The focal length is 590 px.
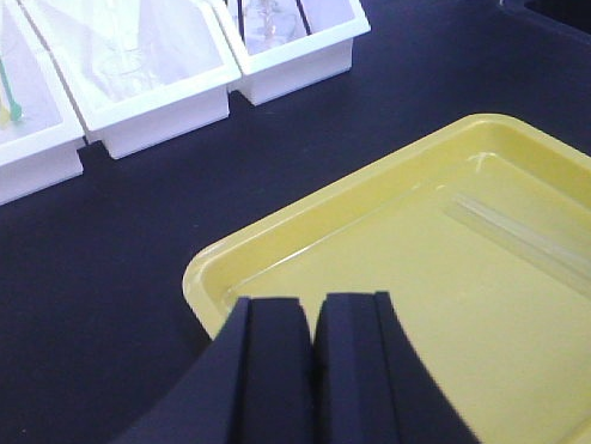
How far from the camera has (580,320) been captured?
40.3cm

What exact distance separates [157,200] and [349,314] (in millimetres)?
458

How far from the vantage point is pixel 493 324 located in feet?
1.337

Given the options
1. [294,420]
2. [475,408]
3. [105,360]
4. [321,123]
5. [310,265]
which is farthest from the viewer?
[321,123]

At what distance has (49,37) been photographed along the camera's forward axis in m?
0.556

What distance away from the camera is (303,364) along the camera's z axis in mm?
98

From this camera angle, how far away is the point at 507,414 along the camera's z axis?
36.1cm

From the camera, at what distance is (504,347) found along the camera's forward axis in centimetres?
39.4

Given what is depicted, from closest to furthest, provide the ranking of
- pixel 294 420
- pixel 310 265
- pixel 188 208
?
pixel 294 420
pixel 310 265
pixel 188 208

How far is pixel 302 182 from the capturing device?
54.1 centimetres

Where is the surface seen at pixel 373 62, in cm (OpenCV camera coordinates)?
(9.4, -19.0, 69.1)

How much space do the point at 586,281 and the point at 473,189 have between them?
0.122 m

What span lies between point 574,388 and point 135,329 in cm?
29.8

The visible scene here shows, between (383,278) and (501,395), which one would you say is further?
(383,278)

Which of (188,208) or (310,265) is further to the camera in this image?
(188,208)

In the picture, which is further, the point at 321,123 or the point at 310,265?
the point at 321,123

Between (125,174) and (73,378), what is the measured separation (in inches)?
8.80

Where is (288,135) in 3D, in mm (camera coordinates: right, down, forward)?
(-6, -88, 599)

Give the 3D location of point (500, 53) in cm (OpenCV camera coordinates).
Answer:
(24.0, -19.7, 67.7)

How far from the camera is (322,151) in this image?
57.4 centimetres

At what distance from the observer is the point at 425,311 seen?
16.56 inches

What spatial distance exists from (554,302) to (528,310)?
21mm

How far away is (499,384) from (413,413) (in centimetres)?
32.2
